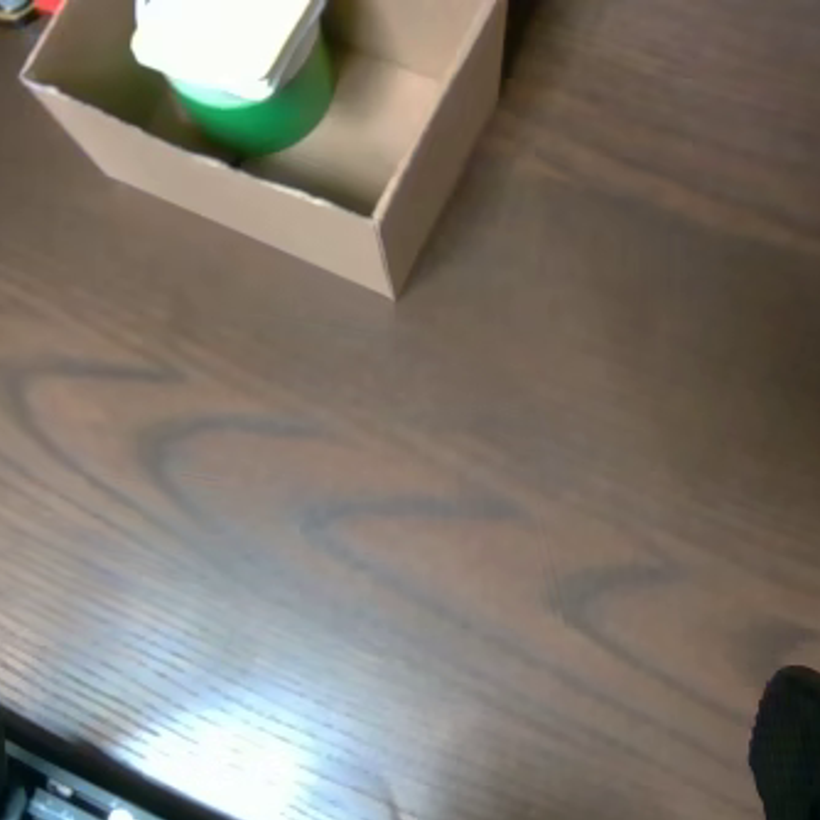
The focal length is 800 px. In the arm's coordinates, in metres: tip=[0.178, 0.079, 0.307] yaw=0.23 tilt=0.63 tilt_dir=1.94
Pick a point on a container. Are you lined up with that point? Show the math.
Container: pixel (256, 182)
Where the gripper would land if lowered straight down: (438, 628)
Error right in the image ≈ -0.076 m
Error up in the image ≈ 0.194 m
Image right, in the arm's axes = (cos(yaw), sin(yaw)) = (cos(0.23), sin(0.23)) = (0.974, 0.228)
Image up, in the arm's axes = (-sin(yaw), cos(yaw)) = (-0.228, 0.974)
Move = error right × image right + error up × image up = -0.076 × (0.974, 0.228) + 0.194 × (-0.228, 0.974) = (-0.118, 0.172) m
Target = tip + move = (0.178, 0.079) + (-0.118, 0.172) = (0.060, 0.251) m
Distance to move = √((-0.118)² + 0.172²) = 0.209 m
Lined up (within 0.02 m)? 0.209 ≥ 0.02, so no
